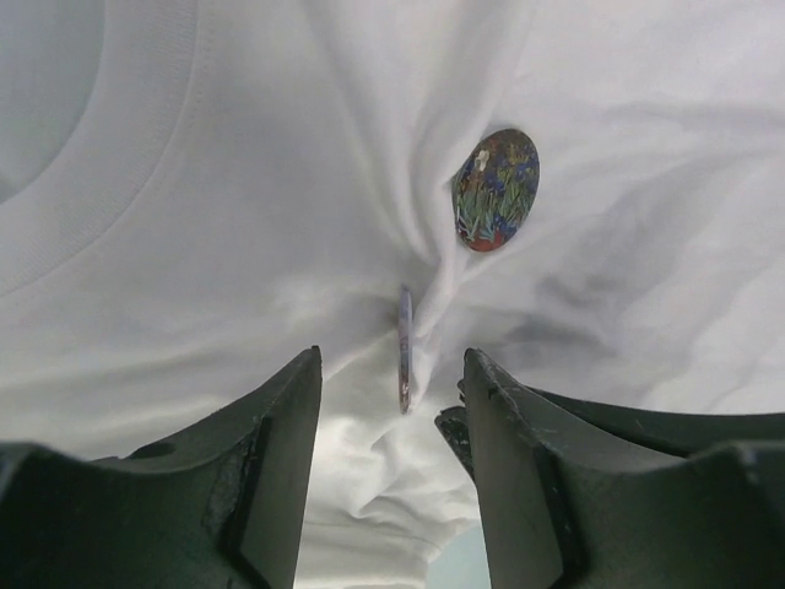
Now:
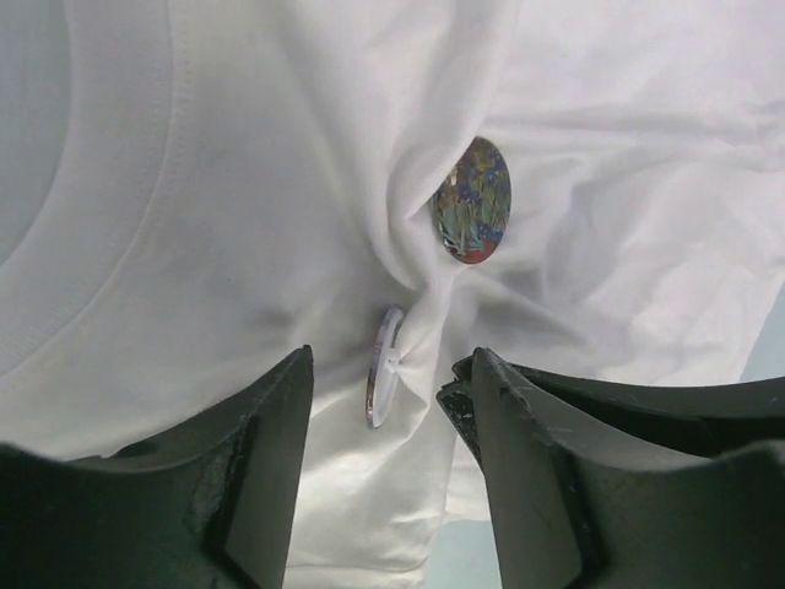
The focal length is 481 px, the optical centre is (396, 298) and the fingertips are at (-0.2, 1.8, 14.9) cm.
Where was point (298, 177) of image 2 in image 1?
[317, 135]
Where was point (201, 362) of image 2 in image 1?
[210, 308]
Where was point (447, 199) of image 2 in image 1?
[471, 182]
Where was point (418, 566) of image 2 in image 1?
[433, 547]
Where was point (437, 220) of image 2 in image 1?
[456, 200]
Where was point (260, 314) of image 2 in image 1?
[270, 271]
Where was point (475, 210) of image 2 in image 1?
[495, 200]
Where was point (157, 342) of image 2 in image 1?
[167, 281]
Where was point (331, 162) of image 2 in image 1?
[353, 123]
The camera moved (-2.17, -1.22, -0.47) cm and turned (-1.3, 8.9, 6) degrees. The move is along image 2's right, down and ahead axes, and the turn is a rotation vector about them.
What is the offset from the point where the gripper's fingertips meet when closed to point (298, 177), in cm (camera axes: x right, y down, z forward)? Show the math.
Match in image 1: (317, 135)
Lens distortion: small
Without the rotation = (317, 135) rotated by (1.3, -8.9, -6) degrees = (218, 129)
Parallax in x = 218 − 298 = -80 px
Pixels from centre = 218 − 396 = -178 px
Depth = (focal length × move right − pixels from centre × move ahead) ÷ parallax = (481 × (-2.17) − (-178) × (-0.47)) ÷ (-80) = (-1043.77 − 83.66) ÷ (-80) = -1127.43 ÷ (-80) = 14.1 cm
Right of the camera = (x − centre x) × depth ÷ focal length = (298 − 396) × 14.1 ÷ 481 = -2.9 cm
Down from the camera = (y − centre y) × depth ÷ focal length = (177 − 298) × 14.1 ÷ 481 = -3.5 cm
Offset = (right, down, depth) − fingertips = (-2.9, -3.5, 14.1) − (-0.2, 1.8, 14.9) = (-2.7, -5.3, -0.8) cm
Is that point where the fingertips would close? no
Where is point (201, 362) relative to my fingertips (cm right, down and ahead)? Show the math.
Match in image 1: (210, 308)
Lens distortion: small
Without the rotation = (210, 308) rotated by (1.3, -8.9, -6) degrees = (120, 322)
Parallax in x = 120 − 201 = -81 px
Pixels from centre = 120 − 396 = -276 px
Depth = (focal length × move right − pixels from centre × move ahead) ÷ parallax = (481 × (-2.17) − (-276) × (-0.47)) ÷ (-81) = (-1043.77 − 129.72) ÷ (-81) = -1173.49 ÷ (-81) = 14.5 cm
Right of the camera = (x − centre x) × depth ÷ focal length = (201 − 396) × 14.5 ÷ 481 = -5.9 cm
Down from the camera = (y − centre y) × depth ÷ focal length = (362 − 298) × 14.5 ÷ 481 = 1.9 cm
Offset = (right, down, depth) − fingertips = (-5.9, 1.9, 14.5) − (-0.2, 1.8, 14.9) = (-5.7, 0.1, -0.4) cm
Is that point where the fingertips would close? no
